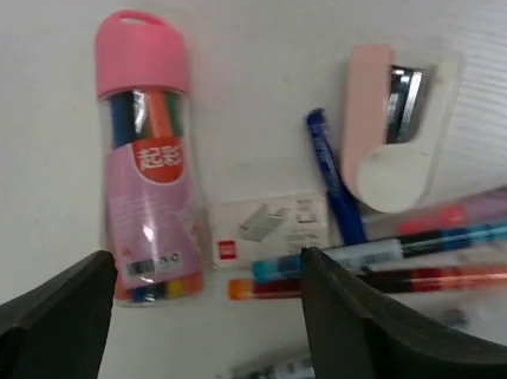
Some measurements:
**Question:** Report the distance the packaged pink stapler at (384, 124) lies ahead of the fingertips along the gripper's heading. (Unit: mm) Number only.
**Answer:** 52

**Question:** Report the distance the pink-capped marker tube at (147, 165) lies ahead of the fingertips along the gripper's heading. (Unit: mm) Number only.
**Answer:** 55

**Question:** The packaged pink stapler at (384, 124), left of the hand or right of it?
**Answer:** right

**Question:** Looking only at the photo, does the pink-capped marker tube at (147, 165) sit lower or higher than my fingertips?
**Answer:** higher

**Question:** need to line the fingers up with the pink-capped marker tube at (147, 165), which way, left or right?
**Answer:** left

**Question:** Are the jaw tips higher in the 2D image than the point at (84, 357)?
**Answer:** yes

